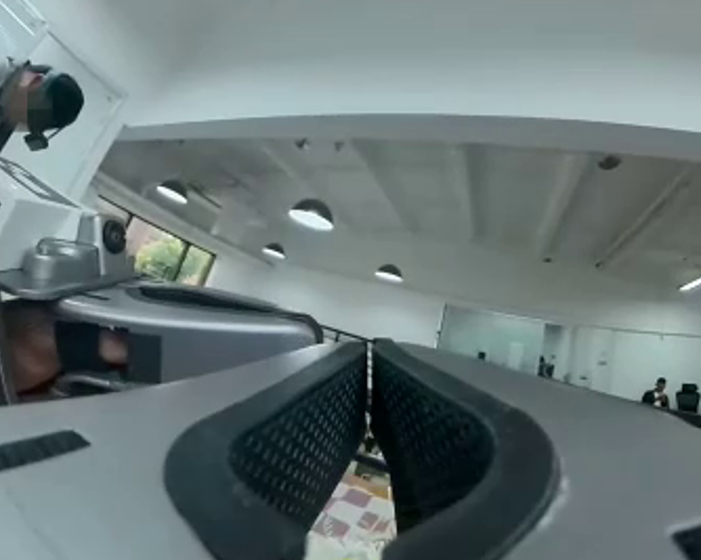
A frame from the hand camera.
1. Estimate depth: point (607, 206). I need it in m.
The estimated depth of point (607, 206) from the camera is 3.77 metres.
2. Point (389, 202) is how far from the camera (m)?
Looking through the camera, point (389, 202) is about 5.61 metres away.
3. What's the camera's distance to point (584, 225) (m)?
Point (584, 225) has a depth from the camera of 4.45 metres.
